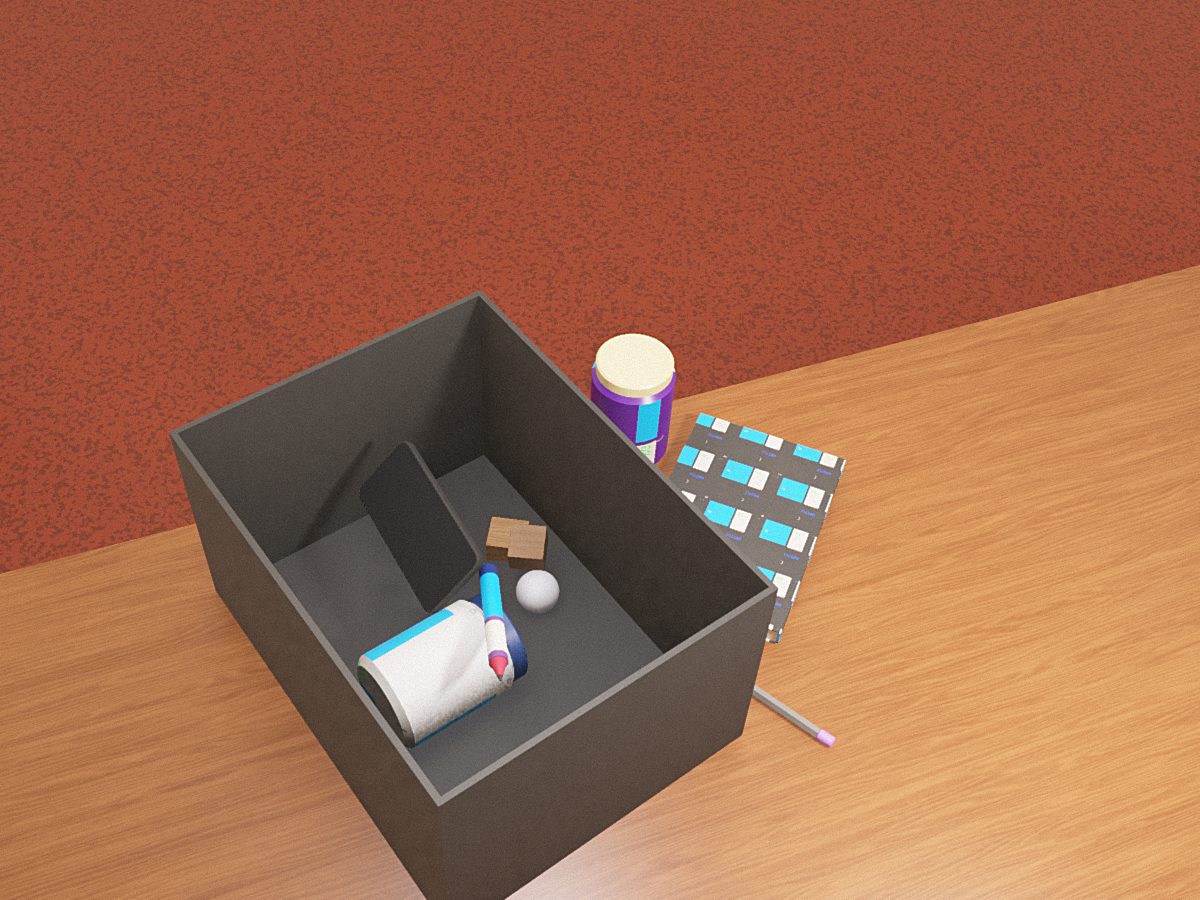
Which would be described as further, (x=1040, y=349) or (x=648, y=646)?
(x=1040, y=349)

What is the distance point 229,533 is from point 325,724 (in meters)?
0.17

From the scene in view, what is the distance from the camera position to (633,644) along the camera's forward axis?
121.4cm

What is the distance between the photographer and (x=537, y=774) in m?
0.94

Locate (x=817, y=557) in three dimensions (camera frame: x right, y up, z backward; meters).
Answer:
(0.211, -0.104, -1.292)

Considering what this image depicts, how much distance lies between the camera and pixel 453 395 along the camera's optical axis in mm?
1262

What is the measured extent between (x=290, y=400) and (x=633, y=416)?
0.33m

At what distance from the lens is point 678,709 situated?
1026 mm

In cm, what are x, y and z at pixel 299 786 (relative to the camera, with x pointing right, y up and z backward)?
(-25.0, -28.0, -111.0)

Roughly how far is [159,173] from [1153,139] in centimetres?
206.7

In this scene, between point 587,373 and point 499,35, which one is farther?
point 499,35

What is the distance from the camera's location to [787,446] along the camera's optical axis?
1359mm

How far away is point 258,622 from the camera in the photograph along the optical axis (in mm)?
1121

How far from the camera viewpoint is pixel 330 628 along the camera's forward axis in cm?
121.0

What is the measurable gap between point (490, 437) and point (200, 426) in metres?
0.32

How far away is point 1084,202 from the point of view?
2.69 metres
